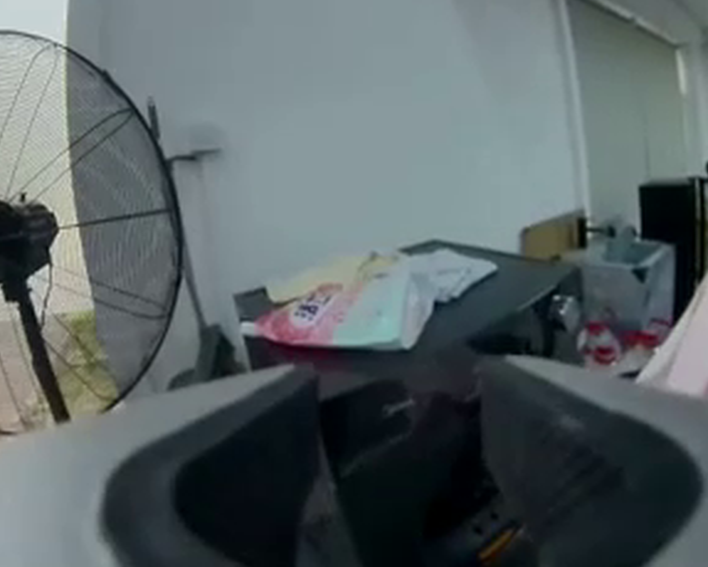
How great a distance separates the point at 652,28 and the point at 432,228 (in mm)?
3552

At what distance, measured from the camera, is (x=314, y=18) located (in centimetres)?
102.0

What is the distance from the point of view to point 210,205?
1042 mm

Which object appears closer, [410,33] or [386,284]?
[386,284]

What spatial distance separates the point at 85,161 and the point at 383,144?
3.104 feet

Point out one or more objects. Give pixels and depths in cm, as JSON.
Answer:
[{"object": "machine", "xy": [432, 457], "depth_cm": 56.2}]

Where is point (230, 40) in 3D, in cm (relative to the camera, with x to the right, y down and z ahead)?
(-39.0, -70.0, 92.9)

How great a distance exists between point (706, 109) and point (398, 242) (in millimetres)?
5524

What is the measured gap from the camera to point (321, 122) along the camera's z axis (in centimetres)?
113.3

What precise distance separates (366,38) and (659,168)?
11.427ft

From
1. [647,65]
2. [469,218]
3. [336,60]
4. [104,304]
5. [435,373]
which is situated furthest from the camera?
[647,65]

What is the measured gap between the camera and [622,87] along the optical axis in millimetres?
2249

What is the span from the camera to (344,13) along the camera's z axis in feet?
3.479

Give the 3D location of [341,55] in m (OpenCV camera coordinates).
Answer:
(-0.055, -0.766, 1.100)

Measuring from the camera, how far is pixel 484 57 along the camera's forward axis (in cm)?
140.7

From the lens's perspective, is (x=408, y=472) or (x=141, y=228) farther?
(x=141, y=228)

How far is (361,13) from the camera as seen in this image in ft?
3.576

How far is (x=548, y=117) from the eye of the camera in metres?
1.709
